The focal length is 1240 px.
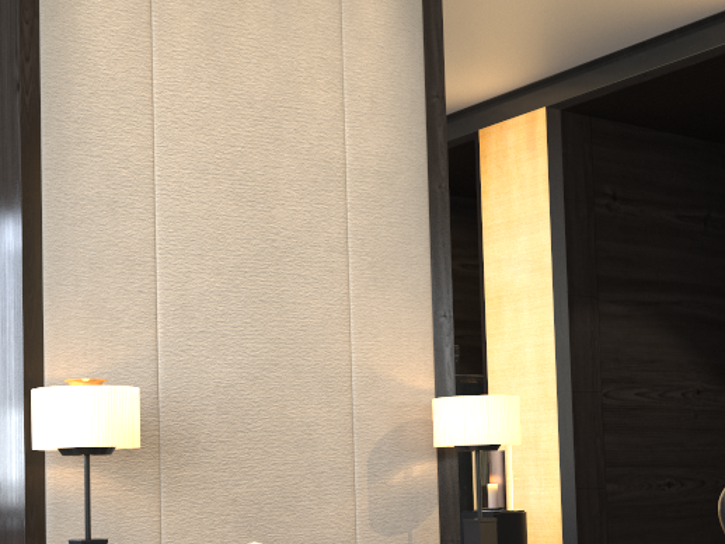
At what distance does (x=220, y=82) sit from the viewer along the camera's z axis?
5190 mm

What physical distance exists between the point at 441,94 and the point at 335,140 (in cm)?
68

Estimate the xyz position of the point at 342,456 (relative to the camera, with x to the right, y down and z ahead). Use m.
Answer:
(-0.08, 0.79, 5.30)

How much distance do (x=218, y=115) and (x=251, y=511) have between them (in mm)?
1626

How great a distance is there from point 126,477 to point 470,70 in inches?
272

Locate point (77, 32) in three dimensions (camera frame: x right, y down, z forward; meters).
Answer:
(-1.09, -0.91, 4.81)

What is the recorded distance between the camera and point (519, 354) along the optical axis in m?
11.2

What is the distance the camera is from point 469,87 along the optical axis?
444 inches

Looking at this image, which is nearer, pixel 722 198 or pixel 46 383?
pixel 46 383

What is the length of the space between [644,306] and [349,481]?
6.74 metres

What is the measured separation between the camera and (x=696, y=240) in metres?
12.1

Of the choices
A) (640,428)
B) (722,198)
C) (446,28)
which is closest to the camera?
(446,28)

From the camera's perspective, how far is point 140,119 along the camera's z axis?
493cm

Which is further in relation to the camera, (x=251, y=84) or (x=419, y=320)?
(x=419, y=320)

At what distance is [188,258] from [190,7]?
1034 mm

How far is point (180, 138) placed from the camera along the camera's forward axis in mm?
5027

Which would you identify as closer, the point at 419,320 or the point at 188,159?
the point at 188,159

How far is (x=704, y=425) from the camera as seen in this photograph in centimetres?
1180

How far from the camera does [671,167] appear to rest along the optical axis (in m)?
12.0

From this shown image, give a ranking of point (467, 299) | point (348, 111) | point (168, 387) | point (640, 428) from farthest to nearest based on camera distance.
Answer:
point (467, 299), point (640, 428), point (348, 111), point (168, 387)

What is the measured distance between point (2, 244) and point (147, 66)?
36.7 inches

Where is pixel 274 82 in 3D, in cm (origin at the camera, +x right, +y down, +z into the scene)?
(-38, -80, 537)

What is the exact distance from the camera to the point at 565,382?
425 inches
